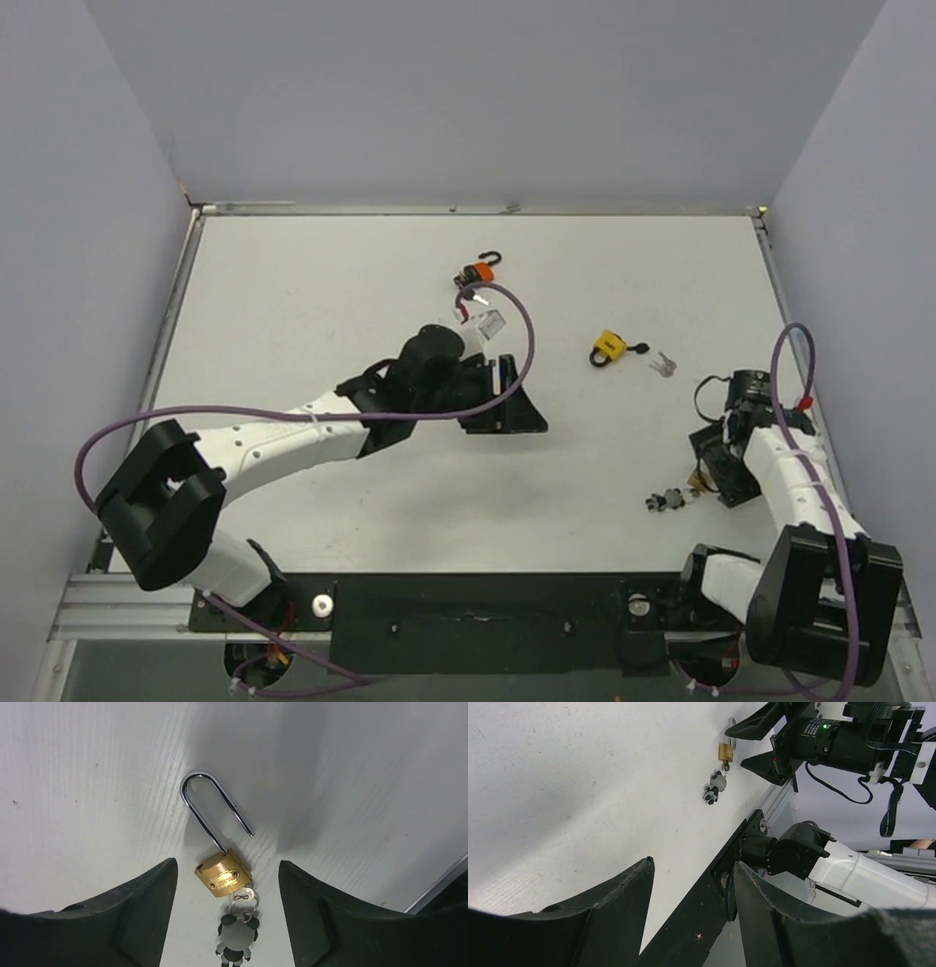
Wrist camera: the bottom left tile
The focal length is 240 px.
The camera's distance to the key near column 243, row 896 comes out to 0.179 m.
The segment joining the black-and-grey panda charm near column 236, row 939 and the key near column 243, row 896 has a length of 0.035 m.
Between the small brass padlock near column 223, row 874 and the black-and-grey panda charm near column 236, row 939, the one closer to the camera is the small brass padlock.
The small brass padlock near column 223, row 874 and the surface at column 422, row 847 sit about 0.129 m from each other.
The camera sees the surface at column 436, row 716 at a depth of 0.117 m.
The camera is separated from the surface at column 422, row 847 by 0.151 m.
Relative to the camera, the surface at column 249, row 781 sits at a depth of 0.139 m.
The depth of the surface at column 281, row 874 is 0.139 m.
